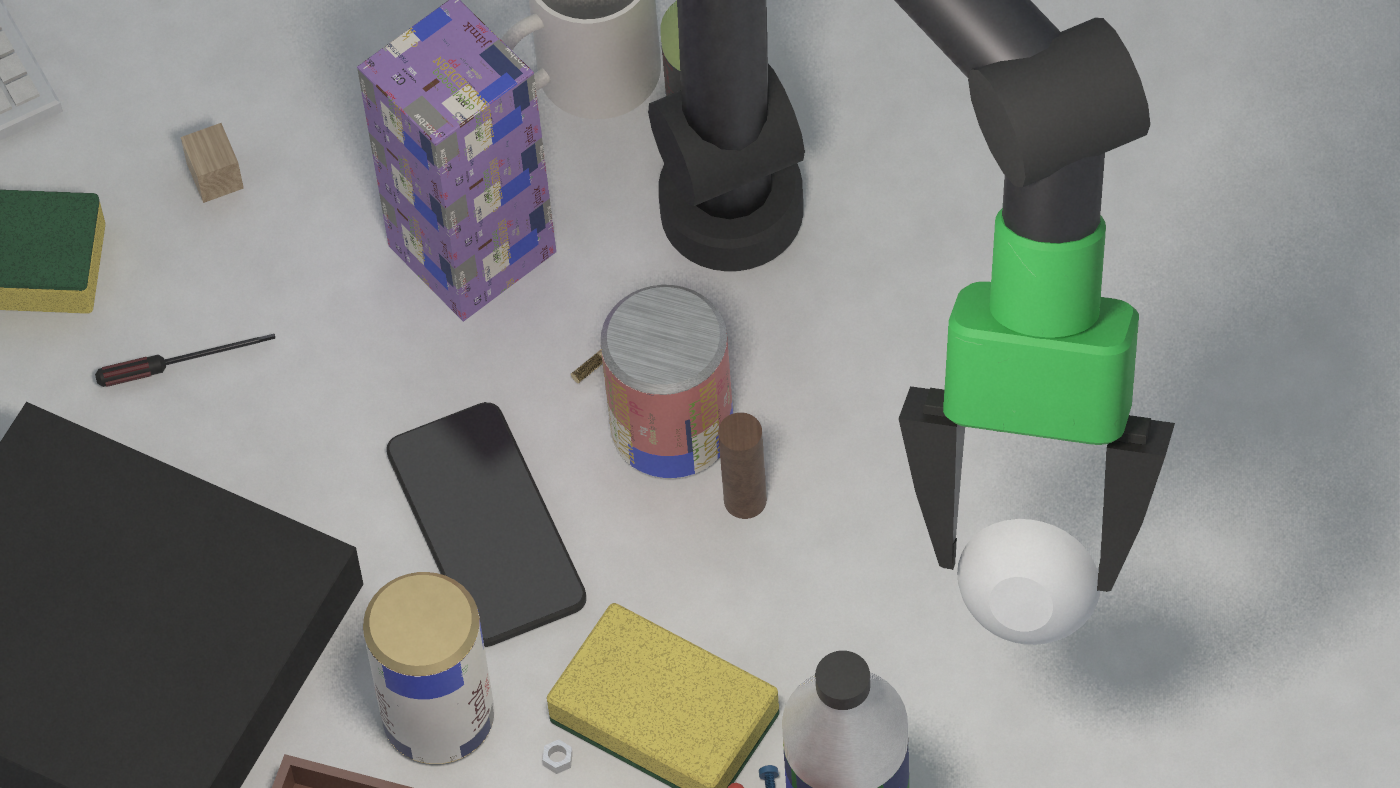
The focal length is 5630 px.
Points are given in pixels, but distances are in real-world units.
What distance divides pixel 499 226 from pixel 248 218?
185 millimetres

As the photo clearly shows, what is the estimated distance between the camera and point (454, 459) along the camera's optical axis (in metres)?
3.361

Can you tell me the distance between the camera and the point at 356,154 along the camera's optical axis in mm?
3480

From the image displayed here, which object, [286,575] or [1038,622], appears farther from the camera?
[286,575]

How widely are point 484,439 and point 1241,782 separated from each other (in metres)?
0.499

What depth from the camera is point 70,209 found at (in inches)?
135.00

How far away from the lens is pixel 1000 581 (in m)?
3.076

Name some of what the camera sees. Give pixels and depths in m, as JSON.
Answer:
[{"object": "can", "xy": [429, 667], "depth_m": 3.166}, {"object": "mug", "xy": [593, 53], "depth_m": 3.421}]

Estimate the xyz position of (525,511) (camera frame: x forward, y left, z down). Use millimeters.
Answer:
(3341, 104, 70)

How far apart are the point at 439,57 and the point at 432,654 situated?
1.171 ft

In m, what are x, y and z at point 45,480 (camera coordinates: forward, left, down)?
(3.319, 0.386, 0.051)

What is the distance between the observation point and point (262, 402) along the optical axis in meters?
3.395

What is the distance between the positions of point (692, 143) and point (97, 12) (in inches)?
17.33

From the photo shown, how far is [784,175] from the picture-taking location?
341.8 centimetres

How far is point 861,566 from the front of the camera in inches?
130.80

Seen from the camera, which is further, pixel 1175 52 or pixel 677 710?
pixel 1175 52

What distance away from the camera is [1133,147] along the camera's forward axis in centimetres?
345.8
